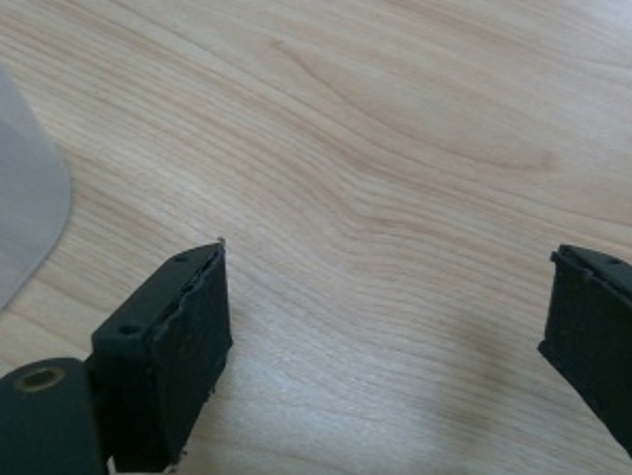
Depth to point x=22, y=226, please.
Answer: The camera is 0.12 m from point x=22, y=226.
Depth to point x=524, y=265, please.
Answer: The camera is 0.13 m from point x=524, y=265.
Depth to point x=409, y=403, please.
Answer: The camera is 0.11 m from point x=409, y=403.
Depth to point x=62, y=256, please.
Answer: The camera is 0.12 m from point x=62, y=256.
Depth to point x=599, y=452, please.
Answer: The camera is 0.11 m from point x=599, y=452.
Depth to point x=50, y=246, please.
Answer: The camera is 0.12 m from point x=50, y=246.
